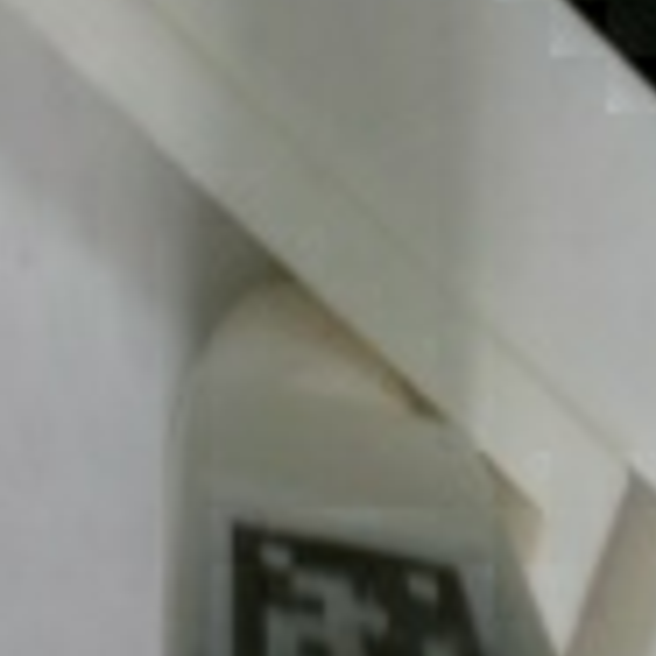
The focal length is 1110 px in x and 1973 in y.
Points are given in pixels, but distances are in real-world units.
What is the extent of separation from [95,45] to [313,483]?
0.110 ft

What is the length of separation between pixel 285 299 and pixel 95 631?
0.036 m

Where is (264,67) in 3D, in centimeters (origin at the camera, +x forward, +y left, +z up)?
(11.1, 0.6, 1.5)

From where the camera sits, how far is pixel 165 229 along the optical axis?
141mm

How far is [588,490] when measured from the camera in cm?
12.1

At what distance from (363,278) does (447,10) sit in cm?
1.8

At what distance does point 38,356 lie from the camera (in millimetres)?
142

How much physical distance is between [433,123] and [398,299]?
1.1cm

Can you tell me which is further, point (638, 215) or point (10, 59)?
point (10, 59)

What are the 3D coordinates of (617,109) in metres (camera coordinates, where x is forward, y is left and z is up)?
(0.114, -0.029, 0.012)

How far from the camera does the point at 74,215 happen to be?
14.0 centimetres

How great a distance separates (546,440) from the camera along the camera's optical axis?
0.120 meters

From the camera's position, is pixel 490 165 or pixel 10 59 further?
pixel 10 59

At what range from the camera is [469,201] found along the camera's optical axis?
0.114 meters

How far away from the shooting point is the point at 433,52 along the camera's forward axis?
112 millimetres

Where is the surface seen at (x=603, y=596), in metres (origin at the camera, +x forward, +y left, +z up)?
(0.126, -0.031, -0.017)

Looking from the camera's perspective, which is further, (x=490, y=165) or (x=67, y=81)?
(x=67, y=81)

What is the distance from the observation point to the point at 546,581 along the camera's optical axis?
0.122 m

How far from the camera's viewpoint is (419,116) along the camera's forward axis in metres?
0.113
